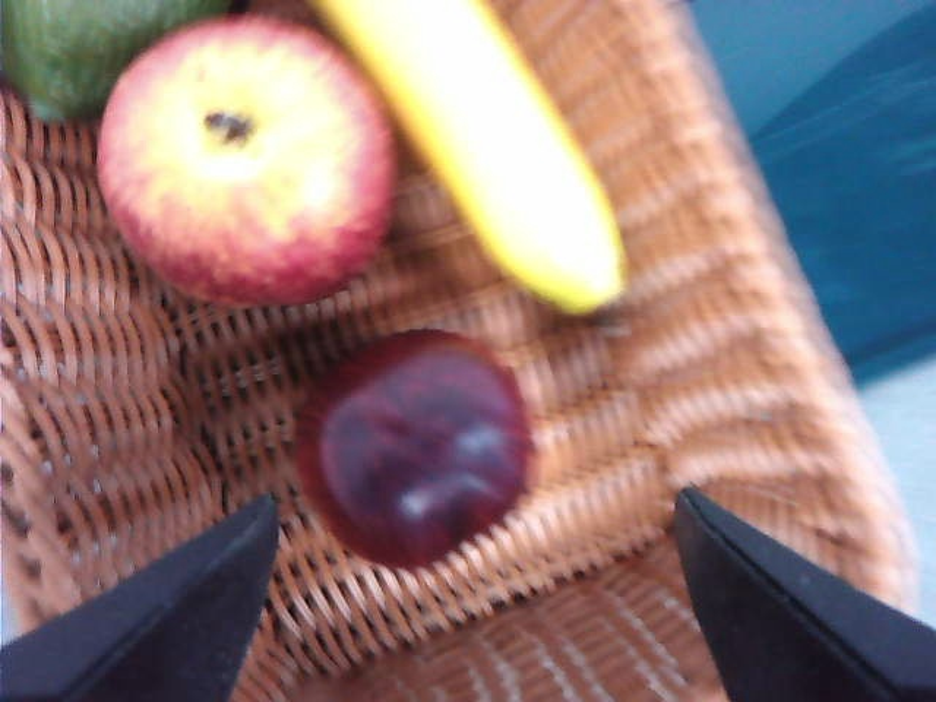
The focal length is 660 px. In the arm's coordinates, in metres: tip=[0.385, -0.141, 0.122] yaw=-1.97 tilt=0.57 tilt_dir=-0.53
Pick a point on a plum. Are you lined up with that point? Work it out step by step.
Plum: pixel (414, 446)
Spot straight below the gripper: (472, 506)
Offset right in the image: about -0.013 m
Offset up in the image: about 0.014 m
Image right, in the arm's axes = (cos(yaw), sin(yaw)) = (cos(-1.97), sin(-1.97)) = (-0.389, -0.921)
Image up, in the arm's axes = (-sin(yaw), cos(yaw)) = (0.921, -0.389)
Move = offset right * image right + offset up * image up = -0.013 * (-0.389, -0.921) + 0.014 * (0.921, -0.389) = (0.018, 0.007) m
Goal = tip + move = (0.385, -0.141) + (0.018, 0.007) = (0.403, -0.134) m
Length of the move = sqrt(0.018^2 + 0.007^2) = 0.019 m
Lined up (within 0.02 m)? 0.019 < 0.02, so yes
